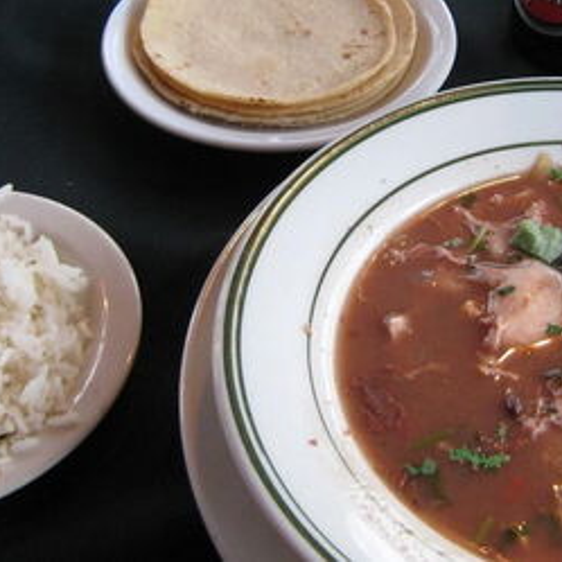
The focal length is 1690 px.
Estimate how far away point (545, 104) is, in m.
0.681
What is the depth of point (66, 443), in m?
0.588
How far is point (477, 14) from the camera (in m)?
0.827
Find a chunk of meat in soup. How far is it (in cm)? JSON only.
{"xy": [522, 303], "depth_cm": 62.2}
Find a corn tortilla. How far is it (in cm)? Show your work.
Location: (274, 37)
Edge pixels: (134, 37), (416, 37)
Size in pixels = 416 - 134 = 282 px
Real size ≈ 12.7 cm
Distance = focal length · real size / size in pixels = 1690 · 12.7 / 282 = 76.1 cm
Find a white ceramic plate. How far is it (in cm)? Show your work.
Location: (283, 138)
Edge pixels: (116, 84), (454, 34)
Size in pixels = √((454 - 116)² + (84 - 34)²) = 342 px
Real size ≈ 15.2 cm
Distance = focal length · real size / size in pixels = 1690 · 15.2 / 342 = 75.1 cm
